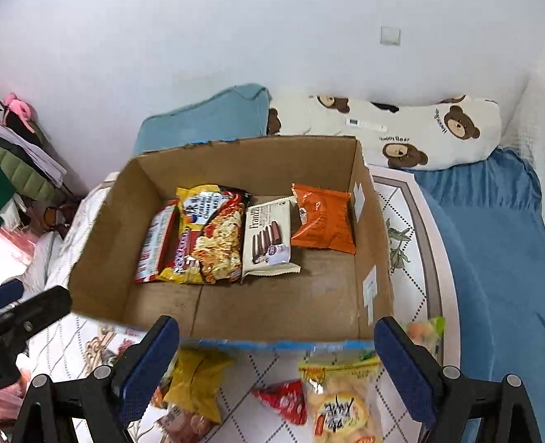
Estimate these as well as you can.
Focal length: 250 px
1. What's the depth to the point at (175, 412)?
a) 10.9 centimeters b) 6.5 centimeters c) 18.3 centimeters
c
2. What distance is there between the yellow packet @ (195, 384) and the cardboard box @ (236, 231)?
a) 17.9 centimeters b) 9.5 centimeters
a
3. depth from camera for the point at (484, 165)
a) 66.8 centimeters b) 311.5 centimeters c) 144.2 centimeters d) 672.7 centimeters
a
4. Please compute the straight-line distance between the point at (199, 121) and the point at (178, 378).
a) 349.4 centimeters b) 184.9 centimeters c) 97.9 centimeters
c
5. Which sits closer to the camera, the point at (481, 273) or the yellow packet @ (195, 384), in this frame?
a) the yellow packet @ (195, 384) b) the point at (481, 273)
a
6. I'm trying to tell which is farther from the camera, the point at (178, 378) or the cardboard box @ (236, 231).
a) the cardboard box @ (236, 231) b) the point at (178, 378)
a
